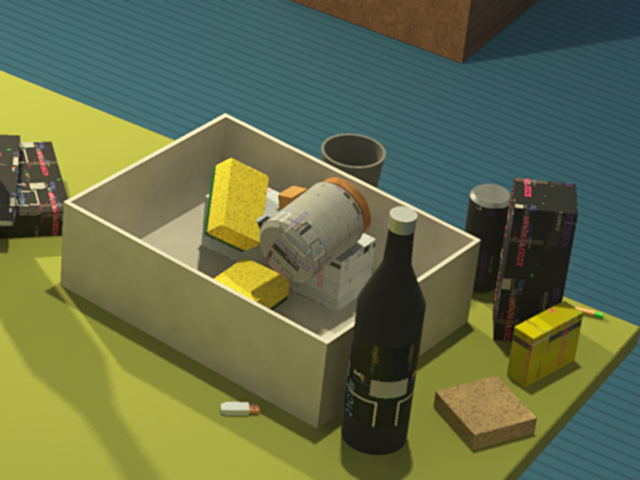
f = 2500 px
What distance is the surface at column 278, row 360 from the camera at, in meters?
2.85
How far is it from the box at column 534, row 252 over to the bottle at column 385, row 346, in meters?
0.30
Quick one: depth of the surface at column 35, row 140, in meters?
3.31
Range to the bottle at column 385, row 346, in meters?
2.74
